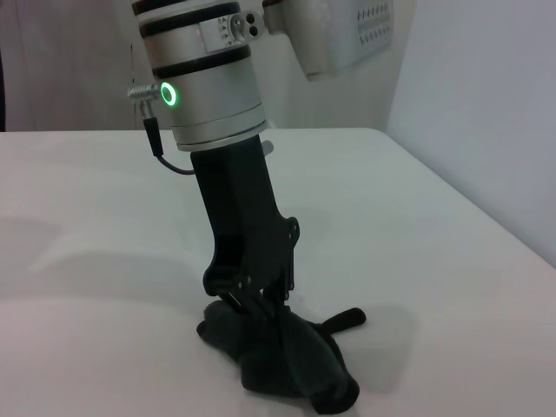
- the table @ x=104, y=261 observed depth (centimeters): 46.4
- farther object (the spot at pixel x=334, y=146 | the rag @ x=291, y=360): spot at pixel x=334, y=146
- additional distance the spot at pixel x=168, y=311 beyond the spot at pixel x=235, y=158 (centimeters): 11.0
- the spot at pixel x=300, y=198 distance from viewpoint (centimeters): 60.7
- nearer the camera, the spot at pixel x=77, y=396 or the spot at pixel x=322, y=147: spot at pixel x=77, y=396
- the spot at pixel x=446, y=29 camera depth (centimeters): 69.5
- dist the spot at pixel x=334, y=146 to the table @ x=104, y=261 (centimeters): 39.7
